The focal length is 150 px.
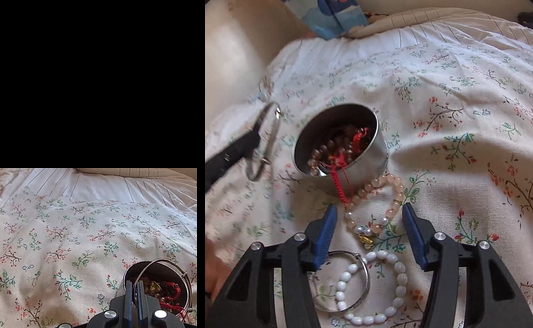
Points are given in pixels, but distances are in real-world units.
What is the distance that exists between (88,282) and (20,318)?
0.419 ft

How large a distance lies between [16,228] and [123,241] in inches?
11.43

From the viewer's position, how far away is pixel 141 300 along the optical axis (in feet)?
0.294

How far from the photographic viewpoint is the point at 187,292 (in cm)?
17.1

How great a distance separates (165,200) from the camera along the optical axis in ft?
1.796

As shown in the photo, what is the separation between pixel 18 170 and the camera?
19.45 inches

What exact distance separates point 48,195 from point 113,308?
0.528m

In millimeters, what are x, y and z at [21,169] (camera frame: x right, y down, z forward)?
(-349, -322, 500)

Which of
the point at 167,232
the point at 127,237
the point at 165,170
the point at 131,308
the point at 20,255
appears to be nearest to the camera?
the point at 131,308

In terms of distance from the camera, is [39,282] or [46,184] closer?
[39,282]

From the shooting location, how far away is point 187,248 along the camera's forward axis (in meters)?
0.270

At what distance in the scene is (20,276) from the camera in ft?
0.775

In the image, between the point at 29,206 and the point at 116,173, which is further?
the point at 116,173

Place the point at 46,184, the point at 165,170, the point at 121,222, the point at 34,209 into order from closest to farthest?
1. the point at 121,222
2. the point at 34,209
3. the point at 46,184
4. the point at 165,170

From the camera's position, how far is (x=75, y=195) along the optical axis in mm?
540

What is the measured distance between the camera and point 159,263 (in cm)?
21.4

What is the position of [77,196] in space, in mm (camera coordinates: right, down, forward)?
(-87, -197, 538)

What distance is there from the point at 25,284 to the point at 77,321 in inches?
4.81

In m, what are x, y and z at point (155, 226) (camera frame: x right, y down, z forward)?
(0.151, -0.060, 0.369)

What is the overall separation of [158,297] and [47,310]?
0.532ft

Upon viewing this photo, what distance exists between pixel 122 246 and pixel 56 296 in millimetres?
161

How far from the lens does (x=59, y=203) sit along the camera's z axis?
0.451 m

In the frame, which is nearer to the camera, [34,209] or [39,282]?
[39,282]
